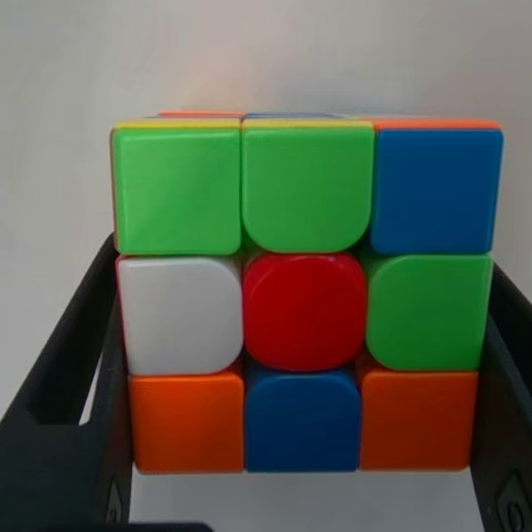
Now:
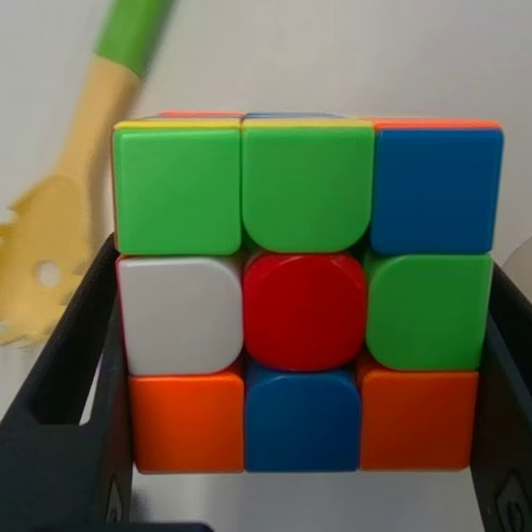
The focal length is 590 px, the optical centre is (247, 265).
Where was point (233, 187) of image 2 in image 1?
moved
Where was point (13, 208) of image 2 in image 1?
out of view
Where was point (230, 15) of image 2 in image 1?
out of view
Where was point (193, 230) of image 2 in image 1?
moved
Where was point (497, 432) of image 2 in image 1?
on the gripper
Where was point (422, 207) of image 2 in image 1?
on the gripper
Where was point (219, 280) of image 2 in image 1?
moved
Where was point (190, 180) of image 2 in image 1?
moved
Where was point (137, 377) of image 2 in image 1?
on the gripper
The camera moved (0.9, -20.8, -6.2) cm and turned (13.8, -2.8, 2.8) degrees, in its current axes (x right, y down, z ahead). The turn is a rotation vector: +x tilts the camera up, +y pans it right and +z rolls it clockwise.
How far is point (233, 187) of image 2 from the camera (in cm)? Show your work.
Match in image 1: it moved, so can't triangulate
Estimated depth ≈ 9.1 cm
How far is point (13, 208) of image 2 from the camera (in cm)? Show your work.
Match in image 1: out of view, so can't triangulate
Estimated depth ≈ 20.6 cm
